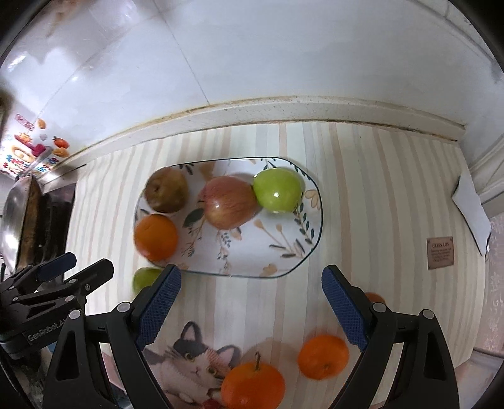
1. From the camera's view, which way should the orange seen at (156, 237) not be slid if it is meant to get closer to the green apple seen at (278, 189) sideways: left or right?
Left.
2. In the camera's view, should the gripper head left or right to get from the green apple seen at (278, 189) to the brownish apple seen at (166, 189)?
Left.
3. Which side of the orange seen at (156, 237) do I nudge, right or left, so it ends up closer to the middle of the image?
Left.
